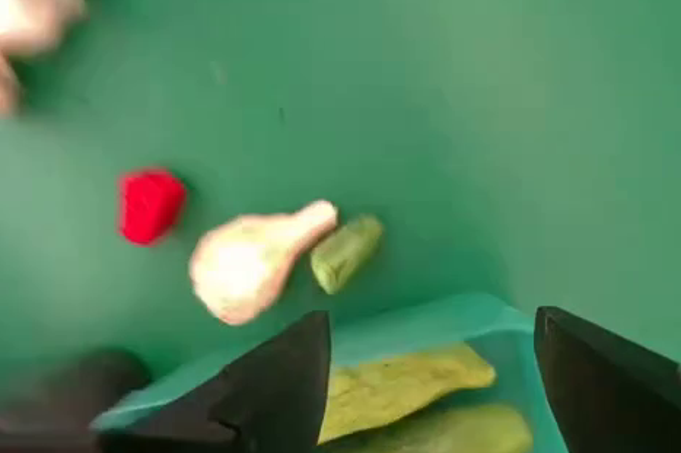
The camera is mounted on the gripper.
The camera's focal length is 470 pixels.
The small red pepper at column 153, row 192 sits 21.3 centimetres from the camera.
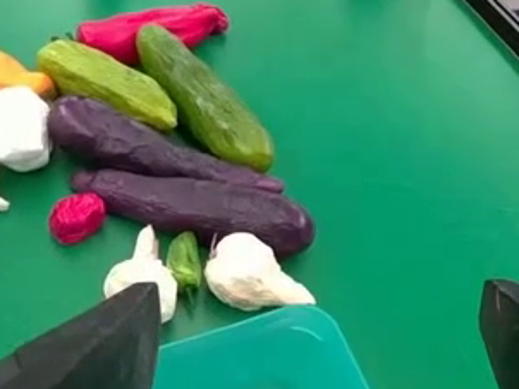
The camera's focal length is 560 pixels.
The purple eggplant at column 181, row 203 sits 35.3 centimetres from the camera.
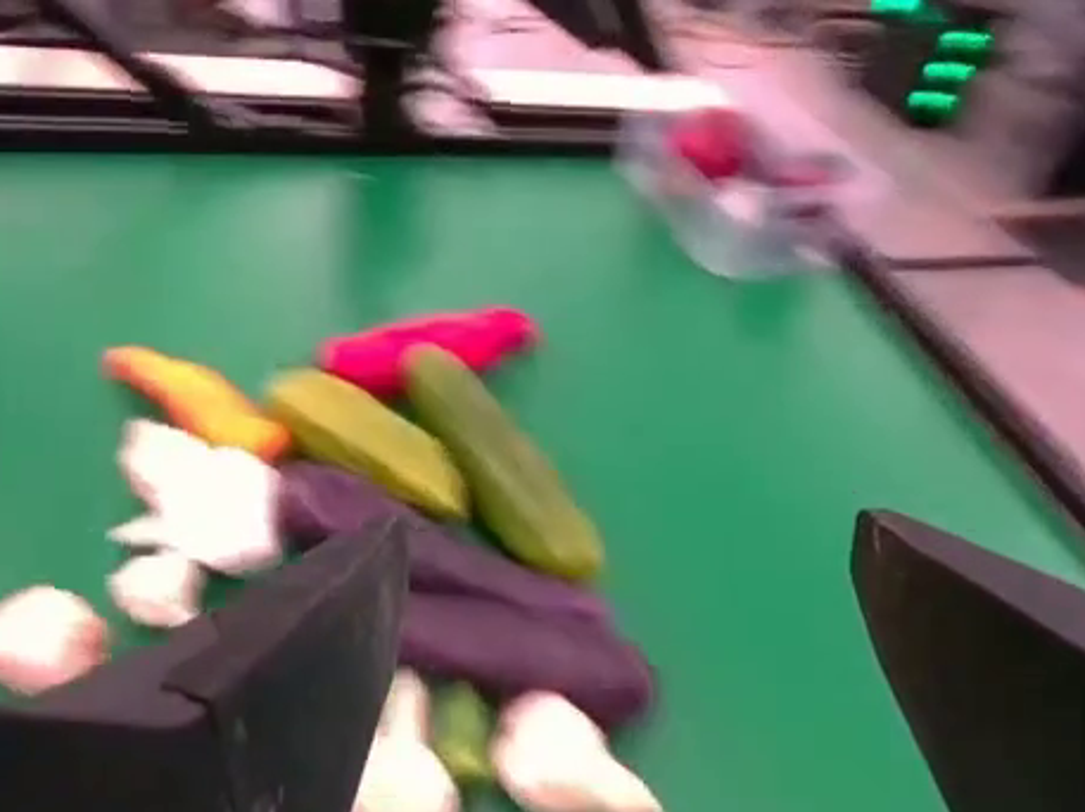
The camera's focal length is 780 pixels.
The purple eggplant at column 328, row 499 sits 36.1 centimetres from the camera.
